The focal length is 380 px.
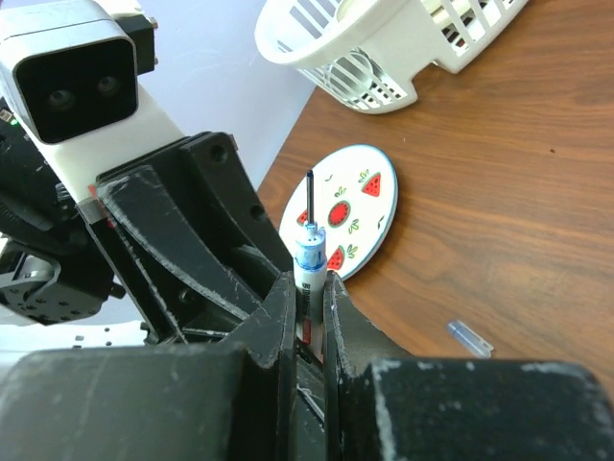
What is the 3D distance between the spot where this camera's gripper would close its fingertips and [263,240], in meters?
0.033

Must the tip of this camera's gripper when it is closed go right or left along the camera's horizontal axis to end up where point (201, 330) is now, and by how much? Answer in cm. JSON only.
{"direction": "left", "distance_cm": 5.0}

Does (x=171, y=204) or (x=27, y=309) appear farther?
(x=27, y=309)

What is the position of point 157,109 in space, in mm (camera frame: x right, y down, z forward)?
(-73, -60, 175)

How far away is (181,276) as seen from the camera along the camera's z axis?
149mm

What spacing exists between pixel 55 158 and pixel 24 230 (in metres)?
0.090

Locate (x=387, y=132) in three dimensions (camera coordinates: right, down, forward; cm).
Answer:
(9.9, -14.2, 51.3)

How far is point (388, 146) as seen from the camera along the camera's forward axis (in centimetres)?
50.0

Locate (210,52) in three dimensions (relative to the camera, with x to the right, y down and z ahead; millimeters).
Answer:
(-177, -312, 636)

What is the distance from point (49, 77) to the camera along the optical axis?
0.421ft

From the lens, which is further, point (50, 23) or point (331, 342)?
point (50, 23)

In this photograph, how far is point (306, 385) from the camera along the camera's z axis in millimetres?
146

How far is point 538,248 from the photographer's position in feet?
1.025

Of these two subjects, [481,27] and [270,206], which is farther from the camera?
[270,206]

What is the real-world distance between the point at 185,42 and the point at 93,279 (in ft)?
1.652

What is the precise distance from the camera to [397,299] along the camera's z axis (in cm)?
39.4

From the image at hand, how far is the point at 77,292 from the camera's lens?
0.244 metres

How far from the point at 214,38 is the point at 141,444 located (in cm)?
71.6

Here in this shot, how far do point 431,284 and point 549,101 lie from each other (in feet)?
0.686

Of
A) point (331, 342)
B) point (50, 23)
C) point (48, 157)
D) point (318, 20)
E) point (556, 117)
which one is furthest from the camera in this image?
point (318, 20)

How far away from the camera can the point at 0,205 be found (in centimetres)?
19.4

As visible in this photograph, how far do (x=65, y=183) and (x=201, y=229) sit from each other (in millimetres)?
58

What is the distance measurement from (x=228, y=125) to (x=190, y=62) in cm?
11.8

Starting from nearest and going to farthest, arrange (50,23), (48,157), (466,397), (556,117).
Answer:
(466,397) < (50,23) < (48,157) < (556,117)

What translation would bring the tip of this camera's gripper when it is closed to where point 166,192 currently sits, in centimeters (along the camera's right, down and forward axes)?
(-5.9, -3.6, 0.5)

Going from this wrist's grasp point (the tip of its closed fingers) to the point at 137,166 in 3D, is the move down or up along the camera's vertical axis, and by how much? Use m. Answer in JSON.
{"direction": "up", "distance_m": 0.047}

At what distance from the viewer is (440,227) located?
1.280 ft
